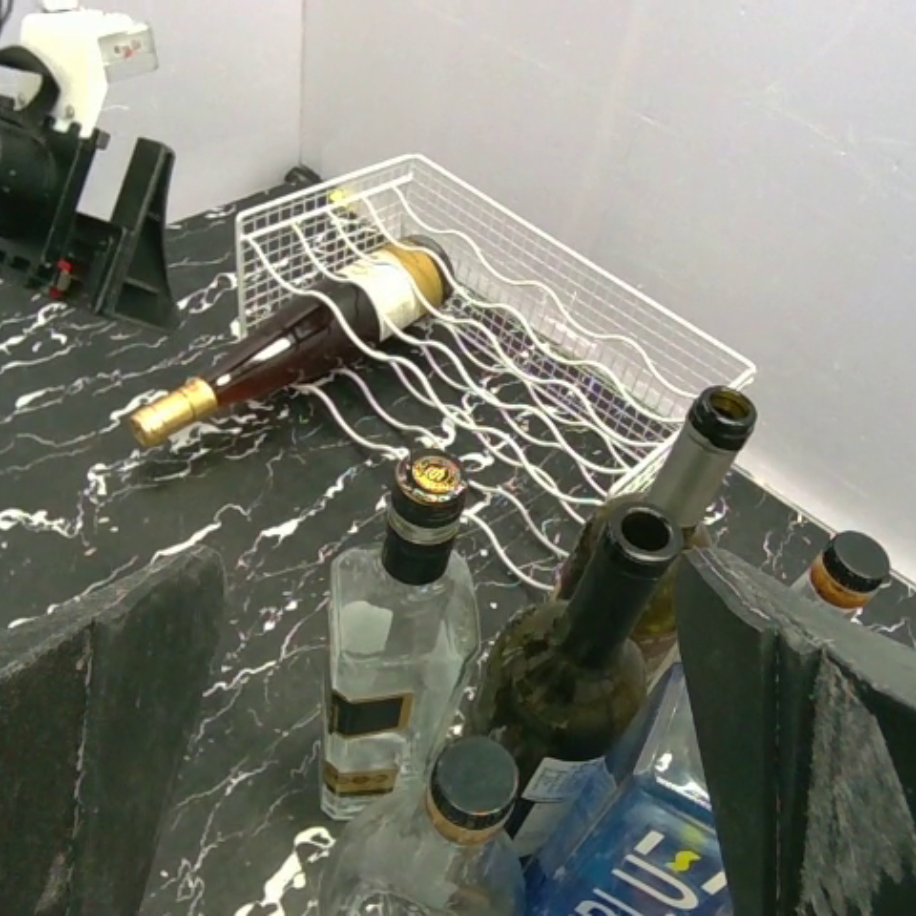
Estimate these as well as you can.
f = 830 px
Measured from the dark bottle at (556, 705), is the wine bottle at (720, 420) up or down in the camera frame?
up
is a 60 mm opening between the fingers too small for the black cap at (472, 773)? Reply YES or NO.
NO
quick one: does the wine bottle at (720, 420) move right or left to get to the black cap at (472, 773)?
left
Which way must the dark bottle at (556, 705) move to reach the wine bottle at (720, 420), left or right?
right
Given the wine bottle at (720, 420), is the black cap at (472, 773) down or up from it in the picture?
down
